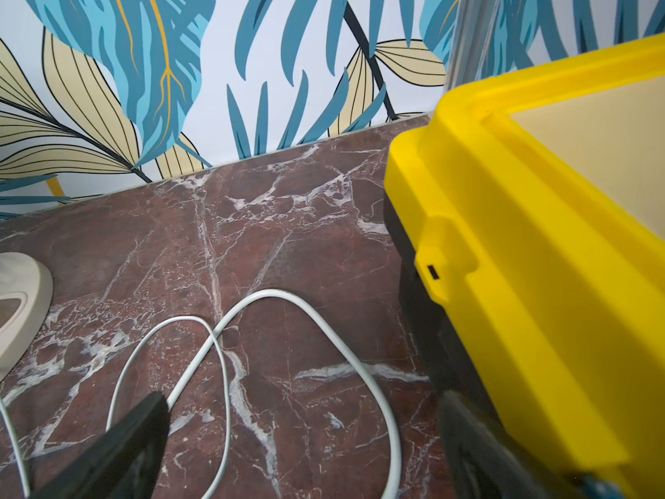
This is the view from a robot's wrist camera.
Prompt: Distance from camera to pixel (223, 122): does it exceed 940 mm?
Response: Nope

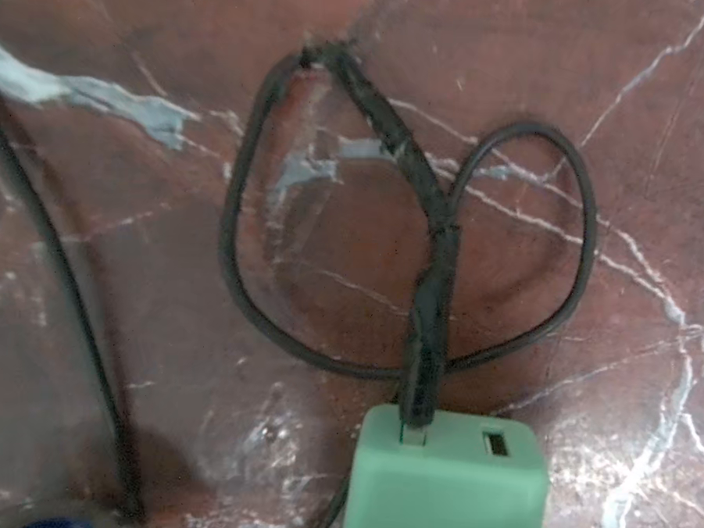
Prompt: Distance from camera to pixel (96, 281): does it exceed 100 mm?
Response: Yep

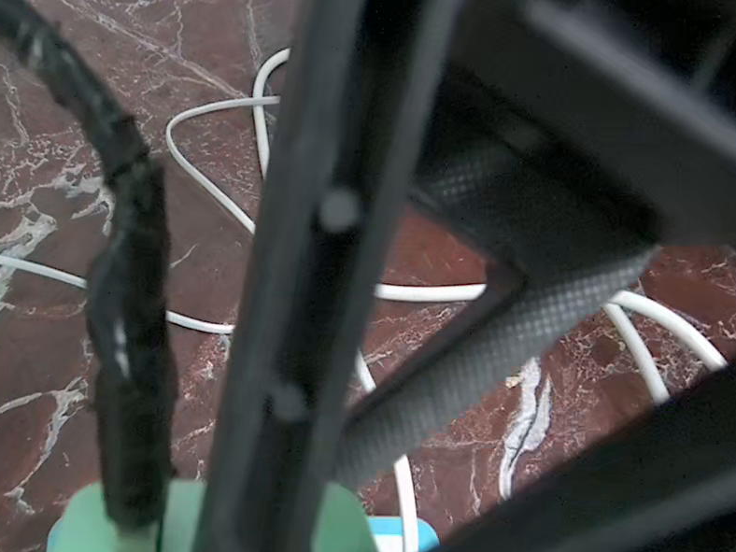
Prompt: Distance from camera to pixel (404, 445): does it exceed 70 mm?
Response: Yep

